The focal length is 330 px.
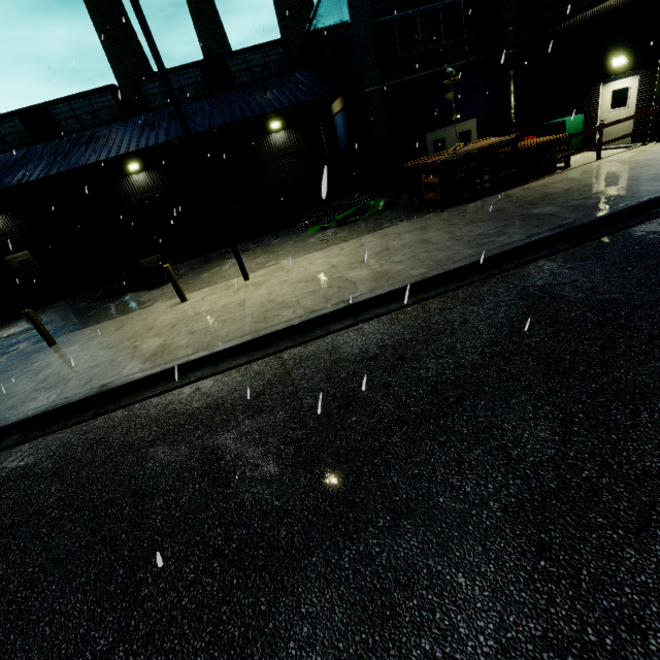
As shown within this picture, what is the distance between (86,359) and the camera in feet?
26.3

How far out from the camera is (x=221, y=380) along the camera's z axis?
5.91 m

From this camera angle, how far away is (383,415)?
4070 mm

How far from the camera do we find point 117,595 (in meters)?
2.99

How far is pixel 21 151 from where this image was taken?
63.4ft

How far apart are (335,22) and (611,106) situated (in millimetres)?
13379

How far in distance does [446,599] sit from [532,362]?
294 centimetres

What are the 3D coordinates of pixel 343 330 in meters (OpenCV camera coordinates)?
(0.27, 0.01, 6.31)

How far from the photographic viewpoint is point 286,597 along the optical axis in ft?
8.55

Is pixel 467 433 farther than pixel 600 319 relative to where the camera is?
No

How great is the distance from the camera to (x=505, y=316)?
525cm

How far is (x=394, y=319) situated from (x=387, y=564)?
4167mm

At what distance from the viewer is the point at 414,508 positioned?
2949 mm

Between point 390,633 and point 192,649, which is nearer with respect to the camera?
point 390,633

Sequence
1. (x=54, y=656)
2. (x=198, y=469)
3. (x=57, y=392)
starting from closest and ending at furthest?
(x=54, y=656)
(x=198, y=469)
(x=57, y=392)

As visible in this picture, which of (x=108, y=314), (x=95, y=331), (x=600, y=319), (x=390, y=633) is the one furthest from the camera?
(x=108, y=314)

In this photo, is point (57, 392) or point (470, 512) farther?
point (57, 392)

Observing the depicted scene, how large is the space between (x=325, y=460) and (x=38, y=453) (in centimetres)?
507

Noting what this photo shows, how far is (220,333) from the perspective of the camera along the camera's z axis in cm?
715

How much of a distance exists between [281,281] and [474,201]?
749cm

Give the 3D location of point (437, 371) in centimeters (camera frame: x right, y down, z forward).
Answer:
(147, 57, 451)

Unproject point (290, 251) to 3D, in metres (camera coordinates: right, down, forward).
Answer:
(-1.60, -3.18, 13.32)

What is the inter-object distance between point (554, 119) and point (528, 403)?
18827 millimetres
